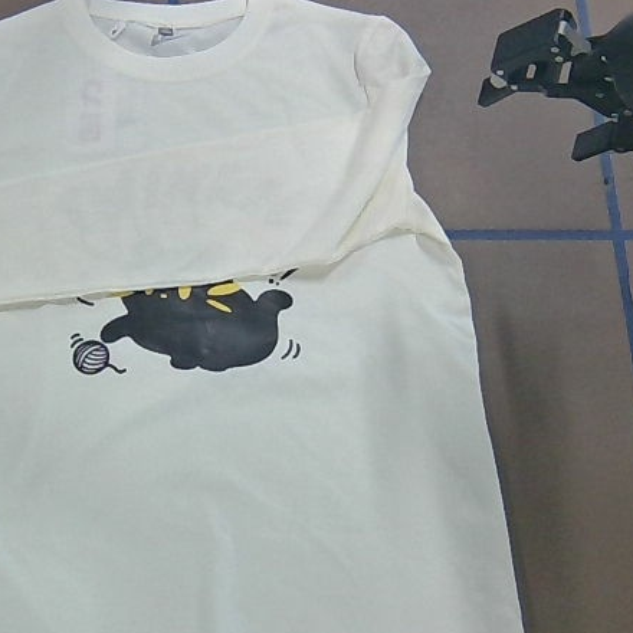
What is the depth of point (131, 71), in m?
0.952
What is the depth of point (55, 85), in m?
0.949
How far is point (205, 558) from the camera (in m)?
0.793
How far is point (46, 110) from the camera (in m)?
0.939
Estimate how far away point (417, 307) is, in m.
0.871
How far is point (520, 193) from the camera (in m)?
0.924
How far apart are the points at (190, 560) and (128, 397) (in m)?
0.145
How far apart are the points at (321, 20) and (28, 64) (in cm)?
28.6
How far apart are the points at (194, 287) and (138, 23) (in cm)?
28.2
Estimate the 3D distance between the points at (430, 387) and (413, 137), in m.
0.241
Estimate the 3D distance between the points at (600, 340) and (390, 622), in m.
0.307
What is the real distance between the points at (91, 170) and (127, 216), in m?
0.059
